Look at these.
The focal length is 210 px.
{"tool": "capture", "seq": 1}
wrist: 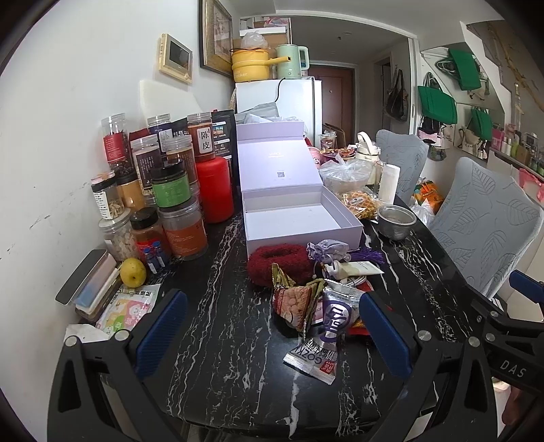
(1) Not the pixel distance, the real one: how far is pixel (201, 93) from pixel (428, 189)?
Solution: 7.1 ft
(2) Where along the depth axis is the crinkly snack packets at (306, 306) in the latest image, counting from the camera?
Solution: 0.8 ft
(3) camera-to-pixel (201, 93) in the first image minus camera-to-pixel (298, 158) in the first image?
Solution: 0.5 ft
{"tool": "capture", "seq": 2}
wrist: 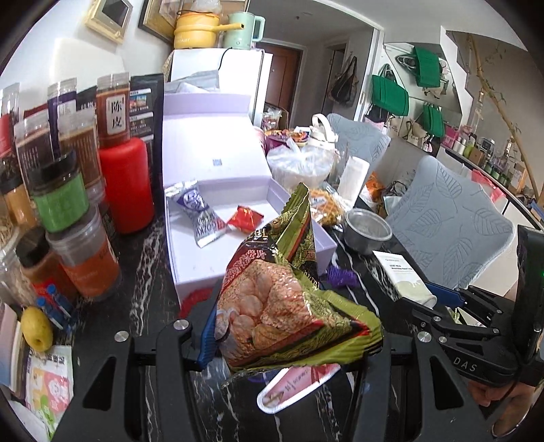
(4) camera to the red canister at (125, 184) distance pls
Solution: 0.9 ft
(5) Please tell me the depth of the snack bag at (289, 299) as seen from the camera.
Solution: 0.2 ft
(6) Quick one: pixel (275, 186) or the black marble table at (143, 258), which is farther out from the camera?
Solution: pixel (275, 186)
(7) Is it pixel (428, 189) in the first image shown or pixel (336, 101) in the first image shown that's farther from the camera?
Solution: pixel (336, 101) in the first image shown
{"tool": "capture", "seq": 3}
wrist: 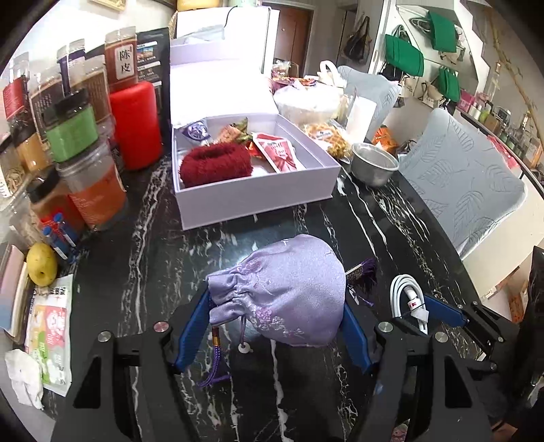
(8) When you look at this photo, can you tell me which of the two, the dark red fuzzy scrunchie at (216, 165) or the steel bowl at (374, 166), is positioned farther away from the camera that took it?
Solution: the steel bowl
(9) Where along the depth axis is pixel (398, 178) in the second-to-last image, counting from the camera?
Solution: 6.3 ft
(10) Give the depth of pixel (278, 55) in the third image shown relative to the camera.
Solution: 9.0 ft
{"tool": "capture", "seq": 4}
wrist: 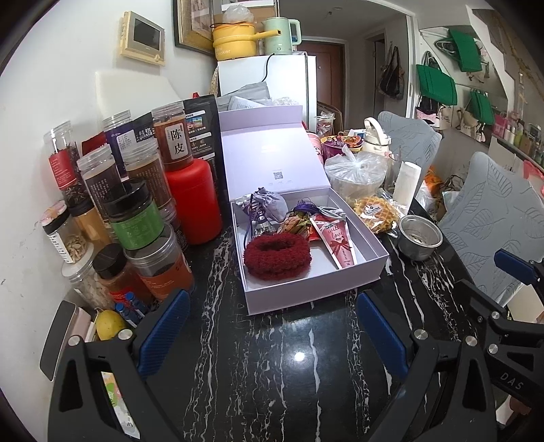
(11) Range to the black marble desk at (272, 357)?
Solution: 0.8 ft
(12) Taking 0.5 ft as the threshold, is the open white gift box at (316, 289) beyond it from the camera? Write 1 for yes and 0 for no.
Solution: 1
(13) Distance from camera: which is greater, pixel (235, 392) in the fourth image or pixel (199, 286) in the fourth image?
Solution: pixel (199, 286) in the fourth image
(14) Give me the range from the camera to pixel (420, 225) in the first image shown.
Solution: 1.5 ft
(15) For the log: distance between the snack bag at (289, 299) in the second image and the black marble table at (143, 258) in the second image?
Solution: 1.0 ft
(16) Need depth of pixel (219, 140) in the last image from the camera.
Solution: 1.4 ft
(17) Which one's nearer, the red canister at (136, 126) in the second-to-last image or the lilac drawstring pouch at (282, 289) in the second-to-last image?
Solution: the lilac drawstring pouch
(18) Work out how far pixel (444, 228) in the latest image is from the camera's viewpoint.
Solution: 1.8 ft
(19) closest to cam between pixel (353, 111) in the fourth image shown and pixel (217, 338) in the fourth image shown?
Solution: pixel (217, 338) in the fourth image shown
